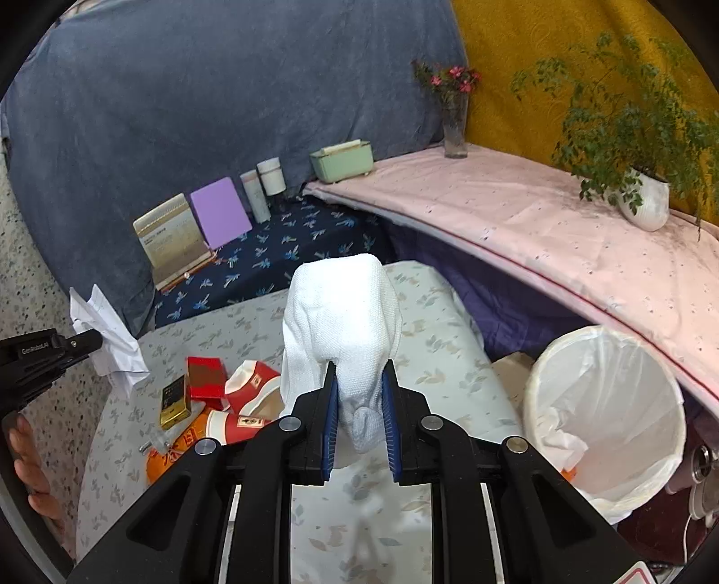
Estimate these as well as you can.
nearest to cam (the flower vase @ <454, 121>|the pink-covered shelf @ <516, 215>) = The pink-covered shelf.
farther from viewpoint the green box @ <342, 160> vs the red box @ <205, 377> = The green box.
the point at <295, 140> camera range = 86.5 cm.
